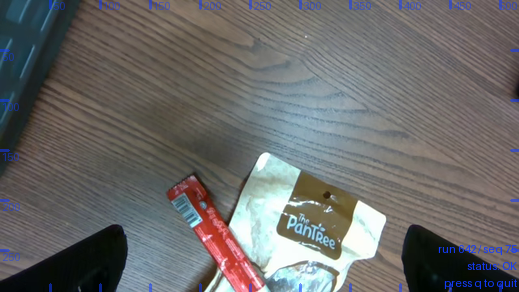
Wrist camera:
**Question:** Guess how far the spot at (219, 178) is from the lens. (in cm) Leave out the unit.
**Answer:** 26.1

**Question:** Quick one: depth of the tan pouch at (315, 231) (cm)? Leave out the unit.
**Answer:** 25.6

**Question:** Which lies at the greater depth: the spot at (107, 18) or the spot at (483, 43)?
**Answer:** spot at (483, 43)

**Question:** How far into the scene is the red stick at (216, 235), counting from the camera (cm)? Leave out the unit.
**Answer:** 25.0

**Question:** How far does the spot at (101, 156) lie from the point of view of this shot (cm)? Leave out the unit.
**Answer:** 24.6

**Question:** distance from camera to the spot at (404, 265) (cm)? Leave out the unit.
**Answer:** 8.7

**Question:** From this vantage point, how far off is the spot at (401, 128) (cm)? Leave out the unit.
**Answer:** 27.5

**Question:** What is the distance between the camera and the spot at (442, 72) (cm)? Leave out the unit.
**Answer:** 27.2

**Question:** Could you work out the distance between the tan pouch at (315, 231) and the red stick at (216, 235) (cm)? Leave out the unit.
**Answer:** 9.6

